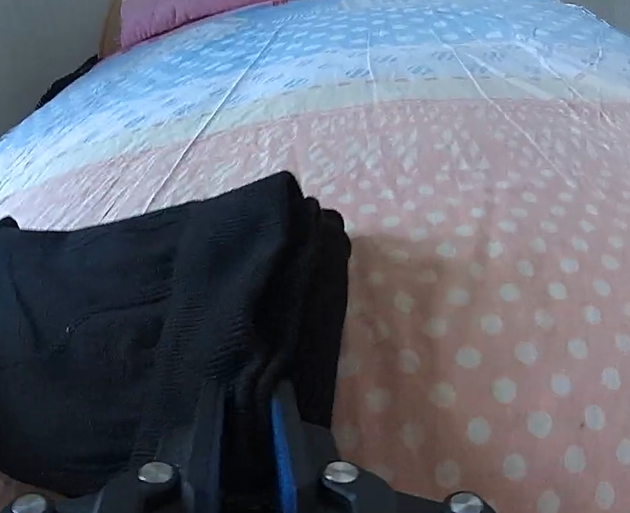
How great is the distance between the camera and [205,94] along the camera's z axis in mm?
529

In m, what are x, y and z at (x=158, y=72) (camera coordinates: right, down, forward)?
(-0.321, -0.405, 0.785)

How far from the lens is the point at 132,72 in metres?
0.89

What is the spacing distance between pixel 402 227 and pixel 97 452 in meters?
0.19

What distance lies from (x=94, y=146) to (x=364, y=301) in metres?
0.47

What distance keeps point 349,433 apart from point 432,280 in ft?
0.27

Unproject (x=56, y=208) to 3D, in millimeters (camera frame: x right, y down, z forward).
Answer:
(-274, -56, 380)

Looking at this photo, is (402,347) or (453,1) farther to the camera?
(453,1)

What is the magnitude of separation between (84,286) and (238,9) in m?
1.32

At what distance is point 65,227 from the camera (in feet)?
1.13

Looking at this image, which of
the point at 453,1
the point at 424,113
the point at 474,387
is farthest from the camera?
the point at 453,1

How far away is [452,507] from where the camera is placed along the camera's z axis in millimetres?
67

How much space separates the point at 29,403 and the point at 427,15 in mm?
840

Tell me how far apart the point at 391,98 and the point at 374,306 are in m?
0.28

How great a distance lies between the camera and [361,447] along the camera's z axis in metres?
0.14

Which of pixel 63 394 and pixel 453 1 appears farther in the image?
pixel 453 1

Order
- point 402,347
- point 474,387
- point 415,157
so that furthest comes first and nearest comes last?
point 415,157
point 402,347
point 474,387

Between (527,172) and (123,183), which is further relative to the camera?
(123,183)

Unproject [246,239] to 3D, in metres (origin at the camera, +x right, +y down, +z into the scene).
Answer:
(-0.028, -0.007, 0.170)

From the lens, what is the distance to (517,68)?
420mm

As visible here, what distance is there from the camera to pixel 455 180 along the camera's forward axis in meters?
0.25

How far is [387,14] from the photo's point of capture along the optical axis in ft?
2.42

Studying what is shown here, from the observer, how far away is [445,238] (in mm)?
209
